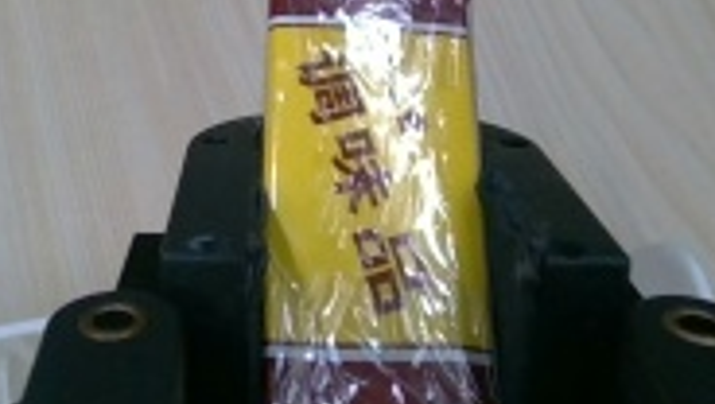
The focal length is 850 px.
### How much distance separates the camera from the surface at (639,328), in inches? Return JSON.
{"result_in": 2.9}

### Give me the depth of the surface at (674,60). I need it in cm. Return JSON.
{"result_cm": 33.7}

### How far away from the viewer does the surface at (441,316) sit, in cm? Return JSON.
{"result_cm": 8.6}

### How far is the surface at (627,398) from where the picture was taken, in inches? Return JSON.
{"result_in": 2.8}

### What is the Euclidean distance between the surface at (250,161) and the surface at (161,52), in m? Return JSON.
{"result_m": 0.230}

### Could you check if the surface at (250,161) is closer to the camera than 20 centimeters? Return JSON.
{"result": true}

